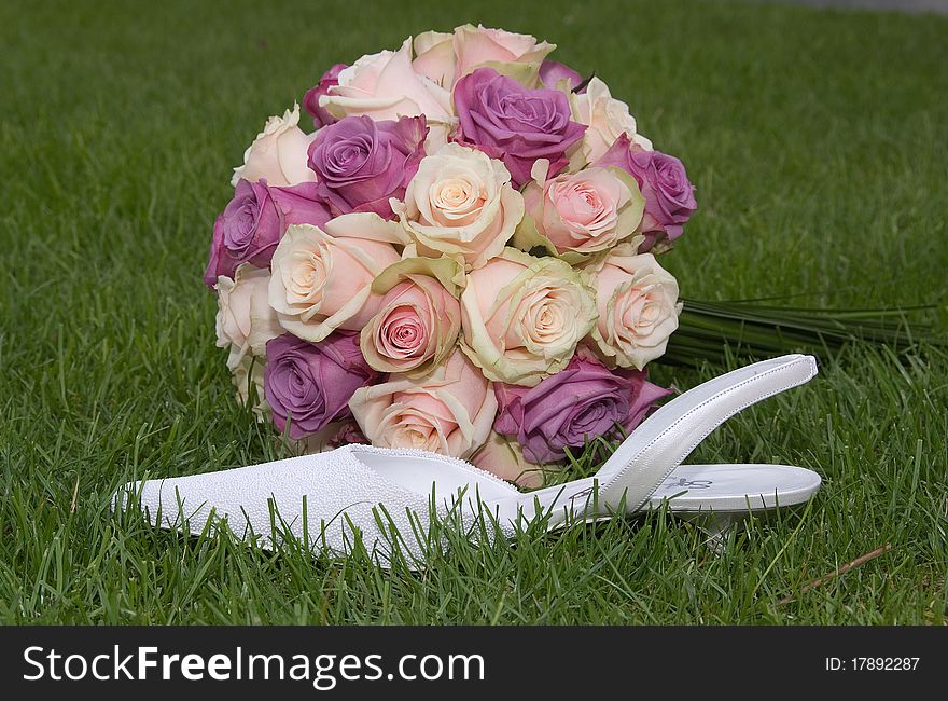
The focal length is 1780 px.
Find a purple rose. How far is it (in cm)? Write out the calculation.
Pixel: (573, 408)
Edges: (493, 427), (668, 390)
Size in the image = √((668 − 493)² + (427 − 390)²) = 179 px
Physical size ≈ 7.2 cm
Distance from the camera = focal length × physical size / size in the image = 1780 × 7.2 / 179 = 71.6 cm
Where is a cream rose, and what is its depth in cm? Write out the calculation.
Pixel: (429, 410)
Edges: (353, 415), (496, 403)
Size in the image = √((496 − 353)² + (415 − 403)²) = 144 px
Physical size ≈ 5.7 cm
Distance from the camera = focal length × physical size / size in the image = 1780 × 5.7 / 144 = 70.5 cm
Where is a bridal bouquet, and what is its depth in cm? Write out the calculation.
Pixel: (450, 258)
Edges: (209, 284), (687, 219)
Size in the image = √((687 − 209)² + (284 − 219)²) = 482 px
Physical size ≈ 19.4 cm
Distance from the camera = focal length × physical size / size in the image = 1780 × 19.4 / 482 = 71.6 cm
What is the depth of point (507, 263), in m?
0.71
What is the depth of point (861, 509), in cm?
69.5
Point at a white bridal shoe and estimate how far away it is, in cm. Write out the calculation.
Pixel: (469, 490)
Edges: (119, 500), (813, 473)
Size in the image = √((813 − 119)² + (500 − 473)²) = 695 px
Physical size ≈ 26.1 cm
Distance from the camera = focal length × physical size / size in the image = 1780 × 26.1 / 695 = 66.8 cm
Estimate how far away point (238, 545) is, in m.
0.66
